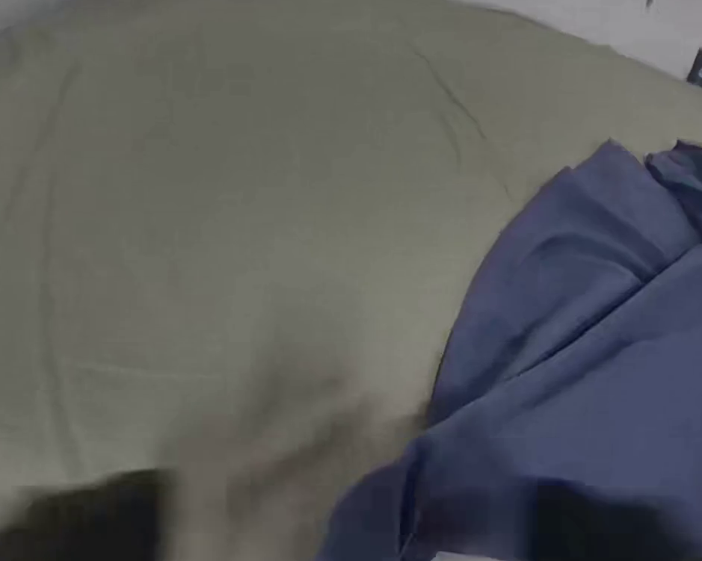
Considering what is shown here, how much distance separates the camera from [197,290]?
229 millimetres

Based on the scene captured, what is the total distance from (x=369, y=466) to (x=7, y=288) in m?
0.243

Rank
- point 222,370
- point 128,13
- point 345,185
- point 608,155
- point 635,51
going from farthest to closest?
point 635,51 > point 128,13 > point 608,155 > point 345,185 > point 222,370

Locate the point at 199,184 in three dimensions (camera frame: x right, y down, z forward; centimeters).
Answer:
(-10.8, -6.9, 28.6)

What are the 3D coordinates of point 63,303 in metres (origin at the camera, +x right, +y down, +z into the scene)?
(-0.168, 0.012, 0.212)

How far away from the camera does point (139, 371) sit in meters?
0.193

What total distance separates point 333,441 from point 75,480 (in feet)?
0.411

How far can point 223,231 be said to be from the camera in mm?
259

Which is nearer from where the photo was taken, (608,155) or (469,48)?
(608,155)

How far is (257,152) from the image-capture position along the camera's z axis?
1.035 ft

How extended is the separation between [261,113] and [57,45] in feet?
1.413

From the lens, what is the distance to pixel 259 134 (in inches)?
13.12

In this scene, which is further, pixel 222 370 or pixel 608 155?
pixel 608 155

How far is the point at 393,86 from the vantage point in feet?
1.379

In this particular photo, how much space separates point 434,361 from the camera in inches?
8.48

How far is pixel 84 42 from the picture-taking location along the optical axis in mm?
477

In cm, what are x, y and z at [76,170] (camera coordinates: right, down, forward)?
(-21.9, -9.0, 28.7)

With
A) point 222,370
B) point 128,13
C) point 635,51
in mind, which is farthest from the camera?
point 635,51

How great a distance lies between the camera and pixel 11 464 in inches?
5.97

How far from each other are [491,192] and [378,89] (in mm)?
179

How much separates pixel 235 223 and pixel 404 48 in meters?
0.404

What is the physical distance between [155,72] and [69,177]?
19.6 cm

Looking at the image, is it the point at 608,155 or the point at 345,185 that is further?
the point at 608,155
